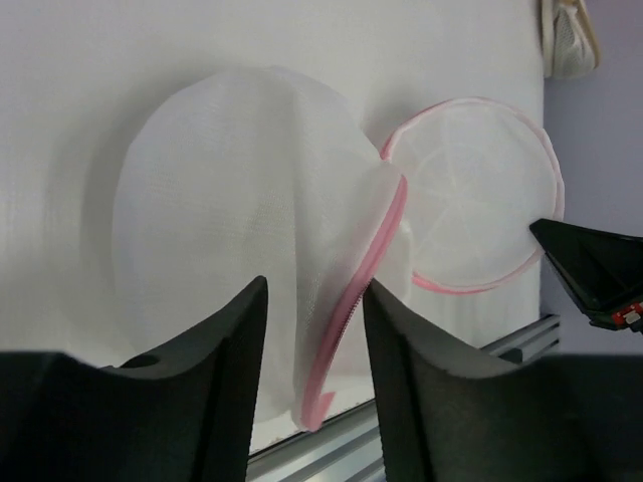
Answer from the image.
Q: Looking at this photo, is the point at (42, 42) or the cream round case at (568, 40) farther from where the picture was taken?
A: The cream round case at (568, 40).
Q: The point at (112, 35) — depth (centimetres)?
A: 18.3 centimetres.
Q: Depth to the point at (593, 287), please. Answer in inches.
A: 11.7 inches.
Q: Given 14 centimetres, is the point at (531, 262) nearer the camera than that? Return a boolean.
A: False
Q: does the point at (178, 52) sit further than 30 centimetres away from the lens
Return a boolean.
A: False
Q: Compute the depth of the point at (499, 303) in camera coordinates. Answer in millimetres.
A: 512 millimetres.
